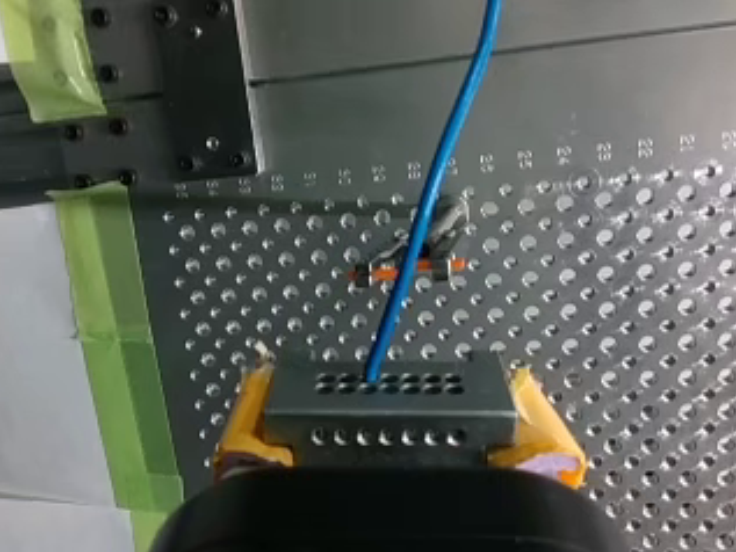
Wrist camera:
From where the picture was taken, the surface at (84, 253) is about 44 cm away.
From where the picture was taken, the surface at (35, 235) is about 45 cm away.
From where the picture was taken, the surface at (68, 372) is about 46 cm away.
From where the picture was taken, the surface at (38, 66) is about 41 cm away.
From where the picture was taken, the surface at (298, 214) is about 41 cm away.
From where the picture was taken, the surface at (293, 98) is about 39 cm away.
